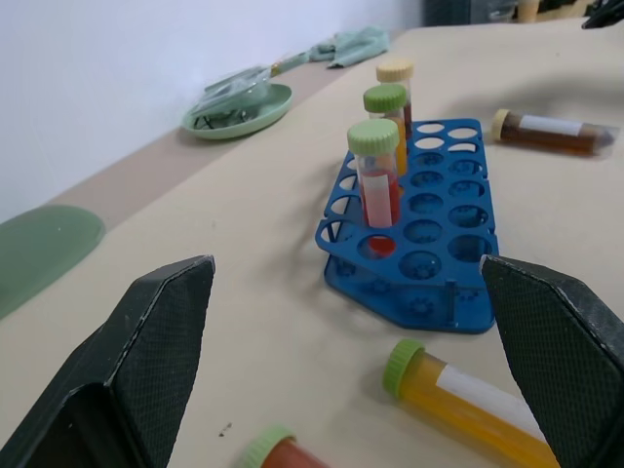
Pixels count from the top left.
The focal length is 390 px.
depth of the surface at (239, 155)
55.7 cm
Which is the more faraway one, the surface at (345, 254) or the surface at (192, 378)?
the surface at (345, 254)
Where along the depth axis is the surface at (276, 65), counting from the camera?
82.3 cm
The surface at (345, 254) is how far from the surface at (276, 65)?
67.9 cm
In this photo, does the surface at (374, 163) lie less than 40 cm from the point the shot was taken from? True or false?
true
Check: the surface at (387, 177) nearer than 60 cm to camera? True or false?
true
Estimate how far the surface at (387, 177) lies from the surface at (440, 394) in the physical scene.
14.0 cm
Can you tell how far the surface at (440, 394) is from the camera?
20.3 cm
